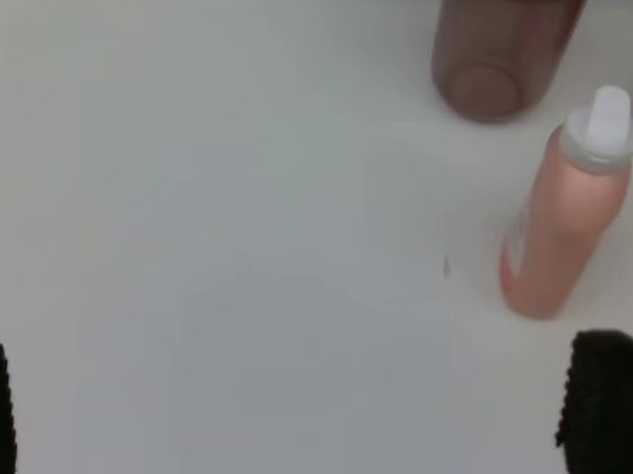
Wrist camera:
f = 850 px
(1) Would the pink bottle at (581, 184) go between two walls 8 centimeters apart?
Solution: Yes
(2) What distance separates the pink bottle at (581, 184) from the camera?
Solution: 33 centimeters
